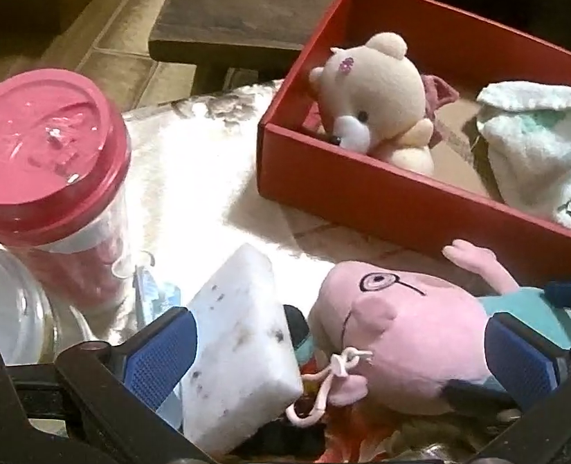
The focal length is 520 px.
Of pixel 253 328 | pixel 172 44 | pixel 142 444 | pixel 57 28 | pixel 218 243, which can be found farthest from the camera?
pixel 57 28

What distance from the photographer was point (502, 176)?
0.346m

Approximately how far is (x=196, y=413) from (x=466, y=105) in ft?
1.060

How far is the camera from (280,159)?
307mm

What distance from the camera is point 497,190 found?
1.176ft

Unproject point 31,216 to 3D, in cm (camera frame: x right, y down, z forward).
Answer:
(-9.5, -0.5, 17.7)

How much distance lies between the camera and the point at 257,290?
0.778 ft

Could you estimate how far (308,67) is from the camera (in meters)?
0.334

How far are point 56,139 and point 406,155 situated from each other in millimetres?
192

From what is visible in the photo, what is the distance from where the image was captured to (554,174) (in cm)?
31.3

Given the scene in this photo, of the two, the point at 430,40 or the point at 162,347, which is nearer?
the point at 162,347

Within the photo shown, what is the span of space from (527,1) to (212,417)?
0.543 m

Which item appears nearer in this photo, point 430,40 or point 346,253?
point 346,253

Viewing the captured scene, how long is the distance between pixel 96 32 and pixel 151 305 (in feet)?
2.312

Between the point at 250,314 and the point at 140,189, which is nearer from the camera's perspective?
the point at 250,314

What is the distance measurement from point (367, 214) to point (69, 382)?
0.249 m

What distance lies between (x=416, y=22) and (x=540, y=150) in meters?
0.151

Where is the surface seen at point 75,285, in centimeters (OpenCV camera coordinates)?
(-10.4, 2.7, 24.0)

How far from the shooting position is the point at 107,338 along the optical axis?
0.286 m

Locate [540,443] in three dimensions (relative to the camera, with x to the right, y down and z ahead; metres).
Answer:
(0.035, 0.031, 0.063)

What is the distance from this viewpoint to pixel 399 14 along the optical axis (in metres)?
0.387

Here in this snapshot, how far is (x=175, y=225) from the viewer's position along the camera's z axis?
32.7 centimetres

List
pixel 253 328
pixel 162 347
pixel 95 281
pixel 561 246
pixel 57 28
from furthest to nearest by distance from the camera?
1. pixel 57 28
2. pixel 561 246
3. pixel 95 281
4. pixel 253 328
5. pixel 162 347
